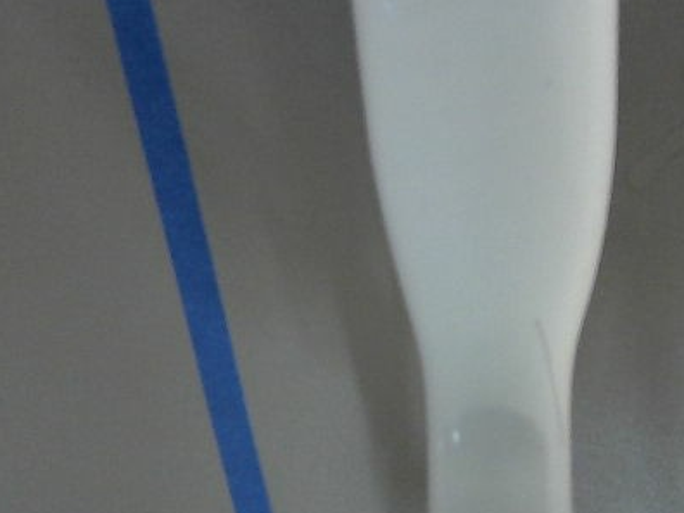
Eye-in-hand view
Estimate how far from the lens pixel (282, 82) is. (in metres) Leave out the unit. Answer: 0.176
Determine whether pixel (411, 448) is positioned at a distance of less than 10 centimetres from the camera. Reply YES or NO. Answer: NO
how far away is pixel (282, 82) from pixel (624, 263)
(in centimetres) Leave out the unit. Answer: 8.6
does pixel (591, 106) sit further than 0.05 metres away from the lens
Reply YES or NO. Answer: YES
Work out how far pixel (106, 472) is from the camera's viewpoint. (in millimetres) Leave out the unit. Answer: 222
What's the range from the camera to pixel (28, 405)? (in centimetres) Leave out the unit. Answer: 22.0
